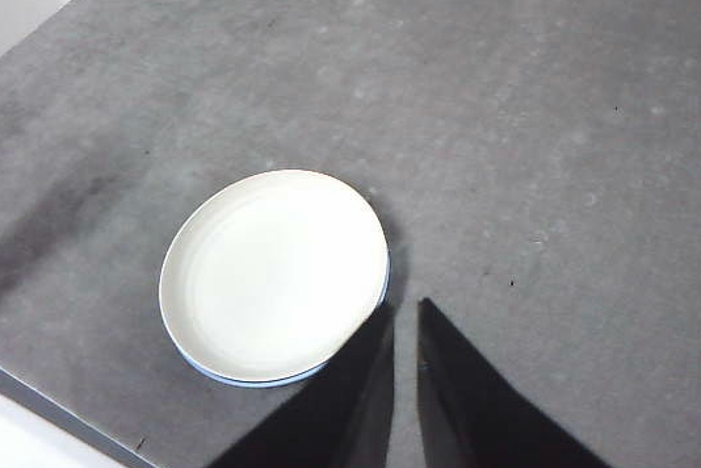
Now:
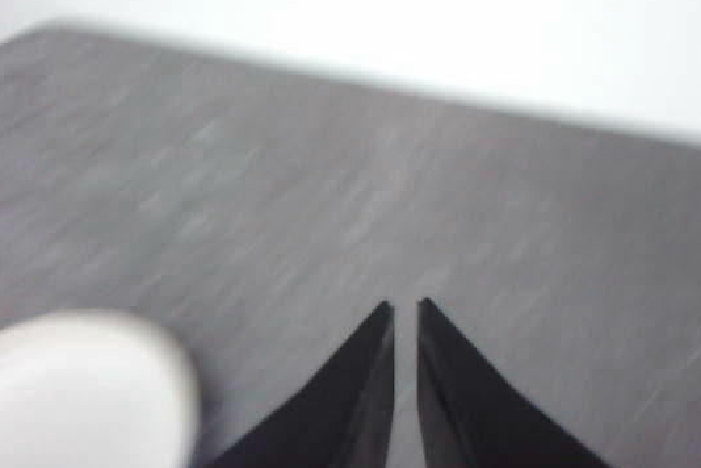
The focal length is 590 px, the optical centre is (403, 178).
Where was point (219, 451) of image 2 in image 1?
[405, 270]
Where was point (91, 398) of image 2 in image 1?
[307, 229]
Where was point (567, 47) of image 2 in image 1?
out of view
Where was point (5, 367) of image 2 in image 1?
[243, 206]
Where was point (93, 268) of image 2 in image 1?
[289, 129]
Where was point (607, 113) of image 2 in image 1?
out of view
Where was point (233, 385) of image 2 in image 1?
[409, 223]
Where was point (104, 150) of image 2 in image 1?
[277, 23]
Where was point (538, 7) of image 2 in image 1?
out of view
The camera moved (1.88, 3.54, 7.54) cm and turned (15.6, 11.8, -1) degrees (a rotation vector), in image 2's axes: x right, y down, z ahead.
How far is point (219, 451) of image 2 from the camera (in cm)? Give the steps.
In image 1: (405, 270)
Lens distortion: small
Without the rotation = (405, 270) rotated by (-15.6, -11.8, 1) degrees = (272, 450)
Disparity in x = 272 - 219 = 53 px
Pixels from centre = 272 - 403 = -131 px
Depth = (focal length · move right - pixels from centre · move ahead) / disparity = (590 · 1.88 - (-131) · 7.54) / 53 = (1109.2 - (-987.74)) / 53 = 2096.94 / 53 = 39.6 cm
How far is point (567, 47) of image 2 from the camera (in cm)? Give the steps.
In image 1: out of view, so can't triangulate
Depth ≈ 73.2 cm
